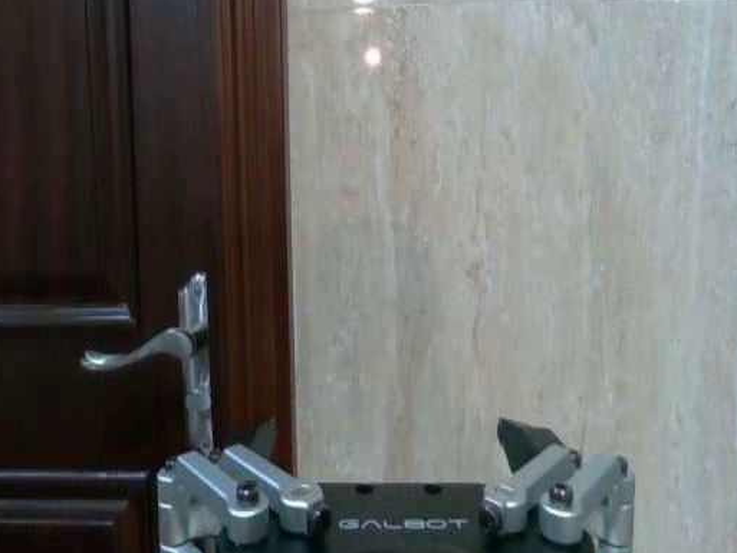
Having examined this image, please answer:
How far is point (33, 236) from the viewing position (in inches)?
19.20

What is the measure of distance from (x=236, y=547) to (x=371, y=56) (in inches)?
12.28

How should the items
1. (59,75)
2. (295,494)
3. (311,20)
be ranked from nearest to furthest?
(295,494)
(311,20)
(59,75)

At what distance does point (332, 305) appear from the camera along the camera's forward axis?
0.386 m

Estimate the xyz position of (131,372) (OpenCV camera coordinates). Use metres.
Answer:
(-0.251, 0.076, 0.493)

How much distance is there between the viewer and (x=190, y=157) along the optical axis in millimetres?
474

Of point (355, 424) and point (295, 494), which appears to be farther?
point (355, 424)

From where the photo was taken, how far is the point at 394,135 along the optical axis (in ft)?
1.228

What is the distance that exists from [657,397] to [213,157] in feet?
1.285

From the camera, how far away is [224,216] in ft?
1.209

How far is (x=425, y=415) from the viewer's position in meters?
0.390

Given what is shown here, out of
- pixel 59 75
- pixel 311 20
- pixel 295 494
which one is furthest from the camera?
pixel 59 75

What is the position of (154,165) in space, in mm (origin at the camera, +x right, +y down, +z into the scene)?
(-219, -86, 476)

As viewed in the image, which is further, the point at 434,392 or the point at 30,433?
the point at 30,433

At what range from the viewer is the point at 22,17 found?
1.547 ft

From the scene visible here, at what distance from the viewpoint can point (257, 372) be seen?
0.370 m

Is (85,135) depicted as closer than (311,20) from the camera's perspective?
No

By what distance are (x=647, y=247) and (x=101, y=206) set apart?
513 mm

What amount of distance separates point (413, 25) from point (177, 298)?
1.016 feet

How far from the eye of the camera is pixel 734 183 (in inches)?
14.49

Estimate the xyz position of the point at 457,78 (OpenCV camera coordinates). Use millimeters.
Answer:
(70, -118, 369)

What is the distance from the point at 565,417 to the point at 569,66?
0.211m

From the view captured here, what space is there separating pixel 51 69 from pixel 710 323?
2.092ft
